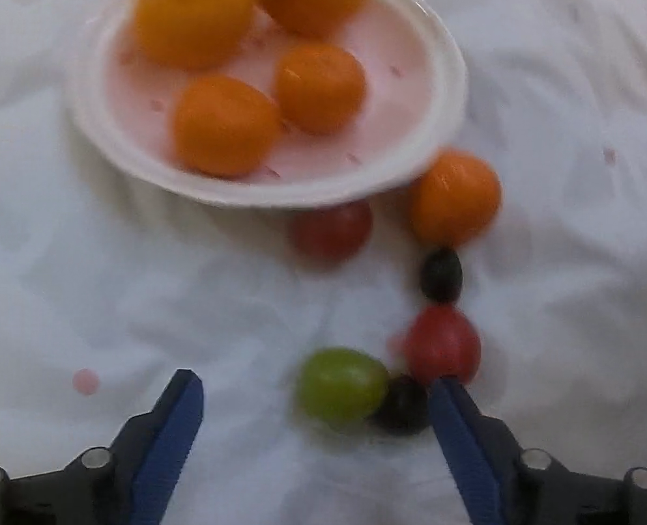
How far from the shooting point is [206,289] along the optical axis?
6.00 inches

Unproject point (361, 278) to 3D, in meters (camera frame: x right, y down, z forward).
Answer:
(0.016, 0.007, 0.169)

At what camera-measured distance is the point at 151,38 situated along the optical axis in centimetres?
15.4

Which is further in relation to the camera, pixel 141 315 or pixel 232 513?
pixel 141 315

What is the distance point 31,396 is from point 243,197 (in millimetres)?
115

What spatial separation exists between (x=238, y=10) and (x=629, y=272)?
9.04 inches

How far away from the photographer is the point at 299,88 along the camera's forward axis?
0.524ft

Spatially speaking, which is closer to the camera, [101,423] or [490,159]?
[101,423]

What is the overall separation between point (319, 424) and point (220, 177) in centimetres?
10.5

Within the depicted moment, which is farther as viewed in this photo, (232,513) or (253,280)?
(253,280)

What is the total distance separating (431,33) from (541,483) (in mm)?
221

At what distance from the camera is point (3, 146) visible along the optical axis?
14.3 centimetres

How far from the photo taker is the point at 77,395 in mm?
126

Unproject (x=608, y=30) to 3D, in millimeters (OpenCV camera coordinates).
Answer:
(239, -197, 230)

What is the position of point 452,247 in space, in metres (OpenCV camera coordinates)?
(0.055, -0.007, 0.167)

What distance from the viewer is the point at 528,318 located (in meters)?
0.165

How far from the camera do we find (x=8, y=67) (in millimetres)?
153

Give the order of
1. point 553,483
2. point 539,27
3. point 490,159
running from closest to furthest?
1. point 553,483
2. point 490,159
3. point 539,27

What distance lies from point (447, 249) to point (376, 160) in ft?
0.162

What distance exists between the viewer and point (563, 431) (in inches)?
5.79

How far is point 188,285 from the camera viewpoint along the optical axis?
15.1 centimetres

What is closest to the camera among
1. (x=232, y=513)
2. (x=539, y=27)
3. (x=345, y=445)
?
(x=232, y=513)
